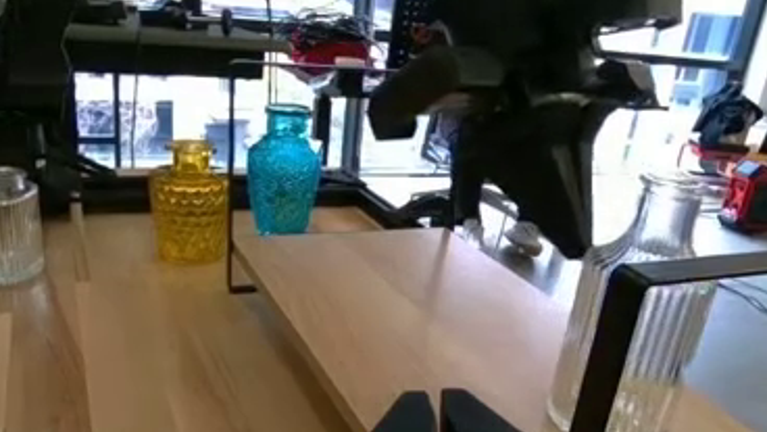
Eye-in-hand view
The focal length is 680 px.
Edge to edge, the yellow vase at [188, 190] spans 6.3 cm.
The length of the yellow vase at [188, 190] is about 11.3 cm.
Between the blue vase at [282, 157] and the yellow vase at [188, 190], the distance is 9.7 cm.
